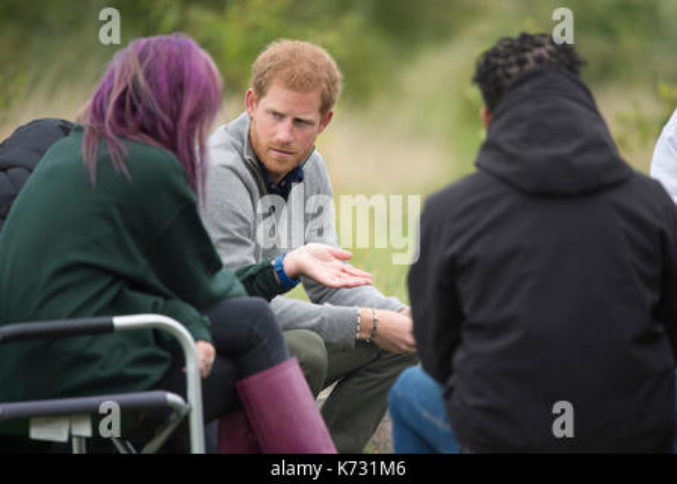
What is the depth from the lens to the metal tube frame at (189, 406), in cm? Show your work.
Edges: (158, 314), (191, 452)
Actual size across the line of sight ≈ 33.3 cm
Apparent size = √((191 − 158)² + (452 − 314)²) = 142 px
Focal length ≈ 2090 px
Depth = focal length × actual size ÷ apparent size = 2090 × 33.3 ÷ 142 = 490.1 cm
